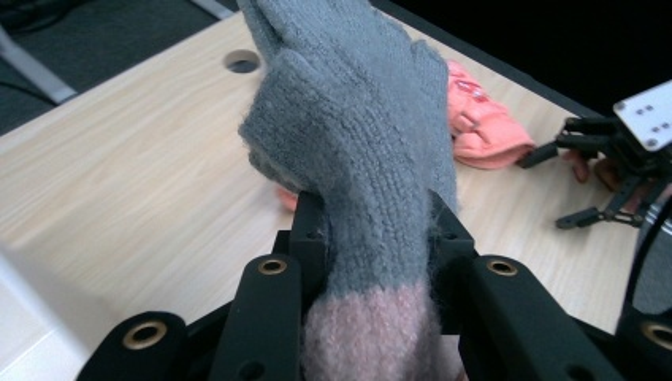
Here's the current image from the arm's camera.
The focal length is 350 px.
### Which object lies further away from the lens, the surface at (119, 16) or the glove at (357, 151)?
Probably the surface at (119, 16).

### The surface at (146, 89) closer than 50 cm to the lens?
Yes

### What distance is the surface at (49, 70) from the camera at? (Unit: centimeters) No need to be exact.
I'd estimate 121 cm.

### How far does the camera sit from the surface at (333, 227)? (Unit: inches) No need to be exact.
I'd say 3 in.

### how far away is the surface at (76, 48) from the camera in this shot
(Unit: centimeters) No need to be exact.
It's 129 cm away.

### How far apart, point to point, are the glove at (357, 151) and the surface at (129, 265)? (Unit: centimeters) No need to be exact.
My estimate is 29 cm.

